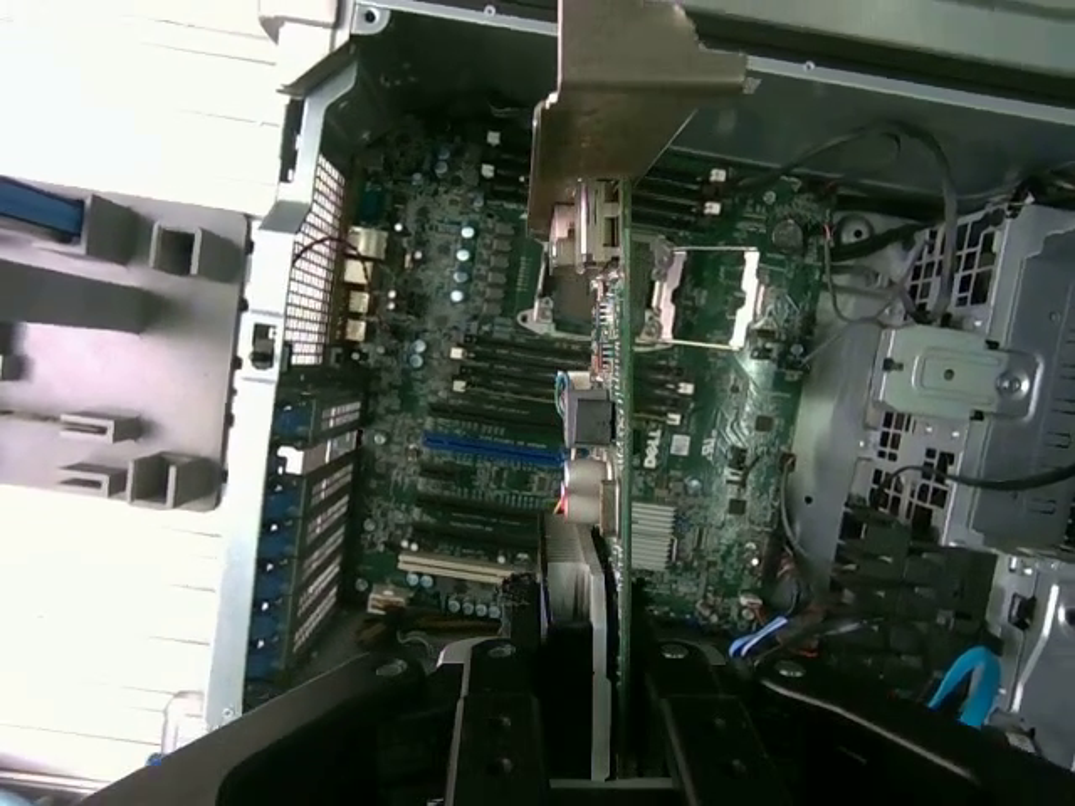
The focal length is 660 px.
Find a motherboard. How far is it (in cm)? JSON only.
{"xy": [464, 326], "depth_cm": 43.6}
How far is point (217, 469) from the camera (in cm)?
45.8
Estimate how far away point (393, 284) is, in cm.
43.2
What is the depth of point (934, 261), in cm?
41.9
